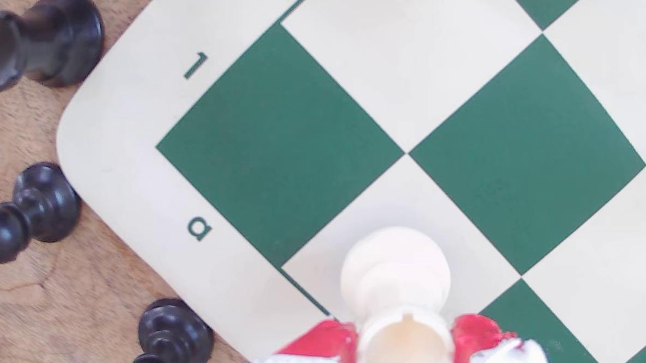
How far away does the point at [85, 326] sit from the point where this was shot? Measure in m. about 0.151m
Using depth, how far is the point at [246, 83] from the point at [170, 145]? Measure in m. about 0.021m
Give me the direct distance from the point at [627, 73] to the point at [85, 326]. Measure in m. about 0.136m
